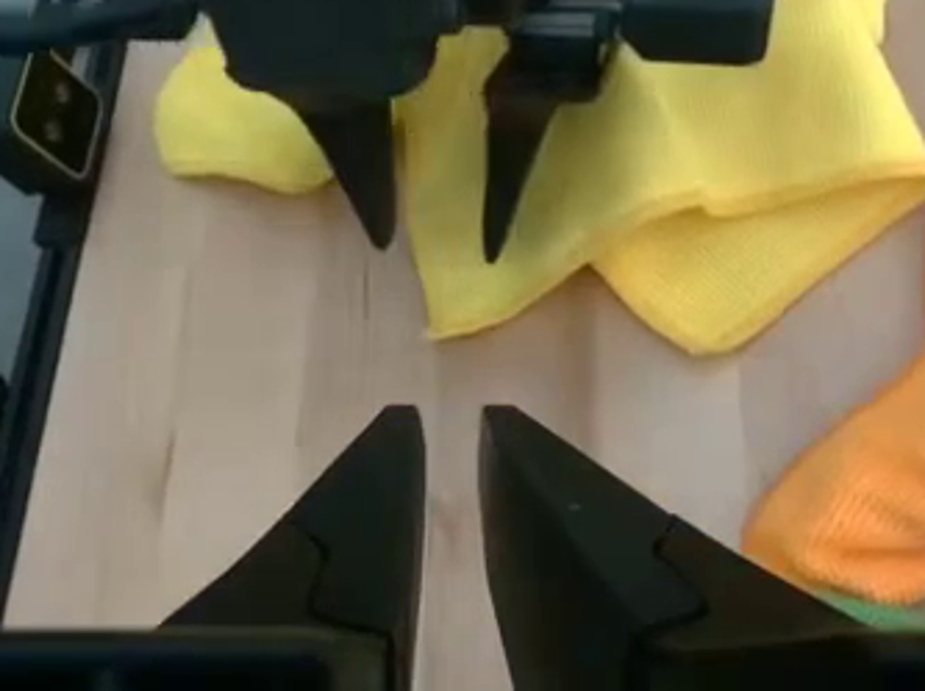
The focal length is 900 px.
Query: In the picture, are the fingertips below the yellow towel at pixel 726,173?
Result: yes
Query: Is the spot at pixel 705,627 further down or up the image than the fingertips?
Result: down
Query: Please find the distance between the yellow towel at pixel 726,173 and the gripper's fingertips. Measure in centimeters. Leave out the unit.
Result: 19.5
